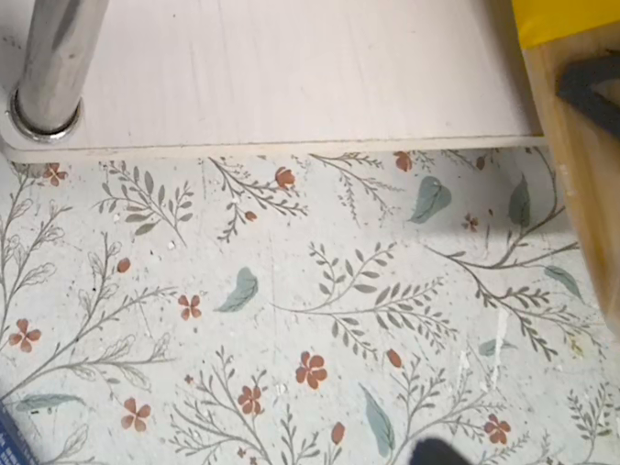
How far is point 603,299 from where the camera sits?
1.065 feet

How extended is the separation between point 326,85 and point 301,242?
0.088m

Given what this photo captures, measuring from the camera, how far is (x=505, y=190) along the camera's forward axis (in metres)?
0.430

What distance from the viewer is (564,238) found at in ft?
1.450

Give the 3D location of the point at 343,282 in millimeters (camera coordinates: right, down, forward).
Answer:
(13, 23, 364)

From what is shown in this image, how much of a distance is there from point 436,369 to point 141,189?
17.8cm

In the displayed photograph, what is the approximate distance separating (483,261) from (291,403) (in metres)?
0.143

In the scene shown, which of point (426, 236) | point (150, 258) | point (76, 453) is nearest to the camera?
point (76, 453)

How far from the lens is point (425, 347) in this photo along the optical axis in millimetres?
380

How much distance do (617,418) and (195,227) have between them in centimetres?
25.1

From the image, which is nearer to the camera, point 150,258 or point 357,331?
point 150,258

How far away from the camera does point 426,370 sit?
0.377 meters

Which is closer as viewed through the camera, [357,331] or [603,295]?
[603,295]

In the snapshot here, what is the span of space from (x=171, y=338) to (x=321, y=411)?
0.082 m

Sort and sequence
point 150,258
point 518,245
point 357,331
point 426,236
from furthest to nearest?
point 518,245, point 426,236, point 357,331, point 150,258

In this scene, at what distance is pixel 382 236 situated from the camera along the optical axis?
38.2 centimetres

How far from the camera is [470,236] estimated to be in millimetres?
410

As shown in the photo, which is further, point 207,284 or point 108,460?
point 207,284

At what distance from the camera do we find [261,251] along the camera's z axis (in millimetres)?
344

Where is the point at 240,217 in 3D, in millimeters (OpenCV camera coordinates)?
(-38, -7, 342)

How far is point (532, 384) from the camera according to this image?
40.7cm

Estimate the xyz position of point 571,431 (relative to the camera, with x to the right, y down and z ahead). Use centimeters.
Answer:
(12.6, 9.3, 41.3)

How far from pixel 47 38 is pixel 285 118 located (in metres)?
0.136
